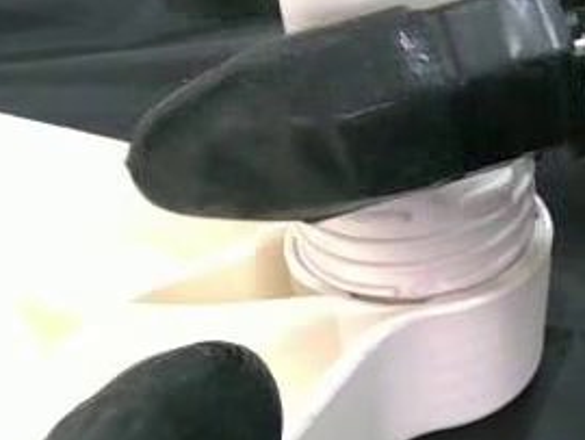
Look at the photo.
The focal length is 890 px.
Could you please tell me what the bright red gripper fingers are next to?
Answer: The gripper fingers are actually black, and they are next to a white object with a ridged cylindrical part.
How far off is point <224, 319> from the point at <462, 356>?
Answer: 4.8 centimeters.
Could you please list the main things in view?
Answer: Black gripper fingers, a white ridged plastic object, a dark background
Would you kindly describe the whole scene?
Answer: Two dark, rounded gripper fingertips are seen close up, one reaching across from the right and the other at the bottom left. Behind the upper one is a pale plastic object with a ridged, round part set in a smooth, curved rim. A very bright white area fills the left side, and the background is dark.
